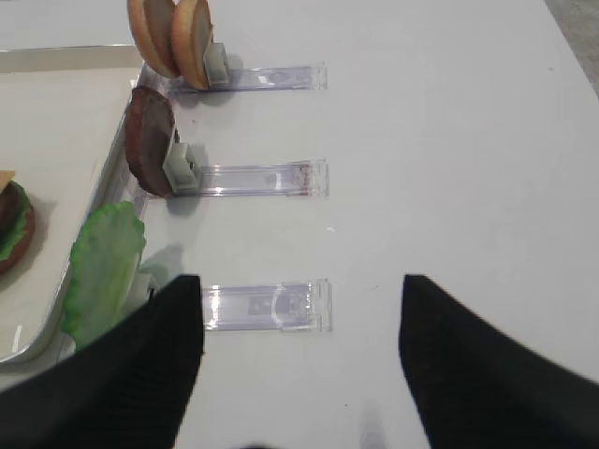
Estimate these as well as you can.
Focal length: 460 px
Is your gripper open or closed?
My gripper is open.
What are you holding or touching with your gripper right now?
Nothing
Which one is closer up, pixel x=193, y=283 or the lettuce located at x=108, y=271?
Pixel x=193, y=283
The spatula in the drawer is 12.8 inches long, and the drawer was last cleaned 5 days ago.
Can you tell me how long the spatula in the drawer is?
The spatula in the drawer is 12.8 inches long.
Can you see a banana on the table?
No, I don't see a banana on the table.
